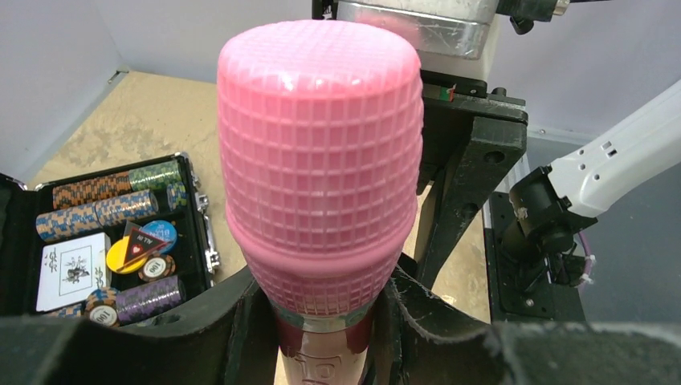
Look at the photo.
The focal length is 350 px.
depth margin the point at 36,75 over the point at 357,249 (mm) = 476
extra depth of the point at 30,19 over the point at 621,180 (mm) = 183
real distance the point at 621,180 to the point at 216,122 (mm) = 599
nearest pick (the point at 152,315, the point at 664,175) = point at 152,315
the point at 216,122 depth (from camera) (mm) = 628
